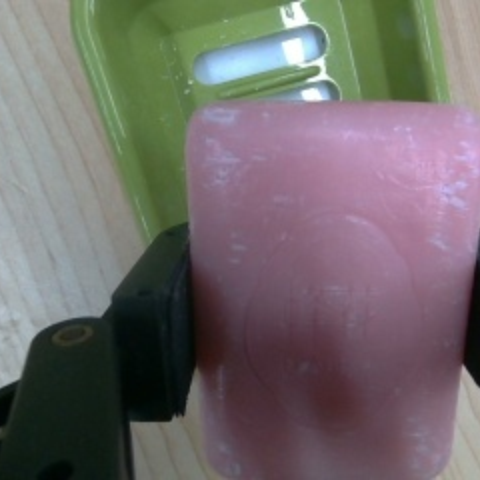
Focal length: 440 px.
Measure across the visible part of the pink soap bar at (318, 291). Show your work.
True size ≈ 4.9 cm
Edge pixels: (193, 291), (469, 291)
Size in the image = 469 − 193 = 276 px
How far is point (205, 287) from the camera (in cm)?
7.7
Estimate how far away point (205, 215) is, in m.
0.073
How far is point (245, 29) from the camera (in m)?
0.128
